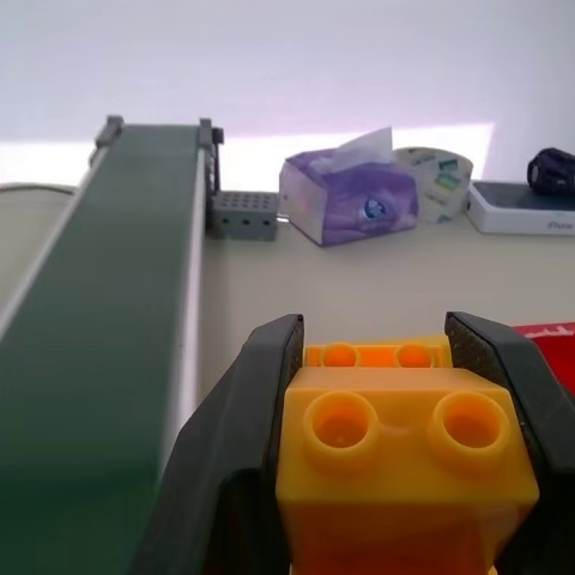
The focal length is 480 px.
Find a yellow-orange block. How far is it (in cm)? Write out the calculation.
Pixel: (404, 460)
Opposite edges: (283, 455), (528, 455)
Size in pixels = 528 - 283 = 245 px
True size ≈ 3.3 cm
Distance from the camera = focal length * true size / size in pixels = 480 * 3.3 / 245 = 6.5 cm
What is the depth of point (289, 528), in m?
0.063
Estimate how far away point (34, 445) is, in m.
0.166
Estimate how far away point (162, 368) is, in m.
0.204
